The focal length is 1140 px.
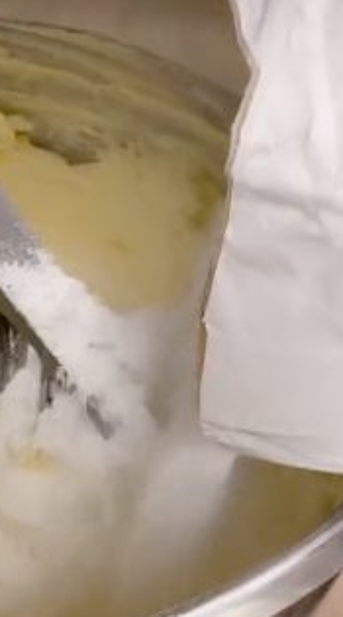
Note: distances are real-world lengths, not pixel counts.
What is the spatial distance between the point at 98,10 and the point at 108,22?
1cm

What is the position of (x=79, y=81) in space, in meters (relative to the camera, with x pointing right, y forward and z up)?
(-0.07, 0.86, 0.16)

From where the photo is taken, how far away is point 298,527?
712mm

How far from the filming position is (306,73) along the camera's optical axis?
42 cm

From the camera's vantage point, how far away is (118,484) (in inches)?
27.8

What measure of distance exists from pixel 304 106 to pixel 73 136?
1.73ft

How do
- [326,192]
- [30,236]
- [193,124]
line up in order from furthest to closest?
[193,124] > [30,236] > [326,192]

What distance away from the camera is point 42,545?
28.2 inches

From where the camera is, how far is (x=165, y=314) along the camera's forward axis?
741 mm

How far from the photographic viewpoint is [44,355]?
59 centimetres

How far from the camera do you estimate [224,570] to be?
2.28 ft

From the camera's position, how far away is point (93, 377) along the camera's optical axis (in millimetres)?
665

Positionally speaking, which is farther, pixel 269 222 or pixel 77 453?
pixel 77 453

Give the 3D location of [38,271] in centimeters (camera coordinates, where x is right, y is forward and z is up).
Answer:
(-6, 52, 2)

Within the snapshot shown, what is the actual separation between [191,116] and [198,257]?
4.0 inches

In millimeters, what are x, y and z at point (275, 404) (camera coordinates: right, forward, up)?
(43, 471, -40)

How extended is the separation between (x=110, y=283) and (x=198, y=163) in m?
0.11

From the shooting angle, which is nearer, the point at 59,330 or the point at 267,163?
the point at 267,163

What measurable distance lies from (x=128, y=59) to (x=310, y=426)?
385mm

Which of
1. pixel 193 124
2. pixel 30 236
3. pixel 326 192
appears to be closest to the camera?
pixel 326 192

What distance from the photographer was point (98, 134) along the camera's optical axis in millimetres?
914

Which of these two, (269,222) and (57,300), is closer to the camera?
(269,222)

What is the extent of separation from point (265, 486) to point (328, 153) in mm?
346
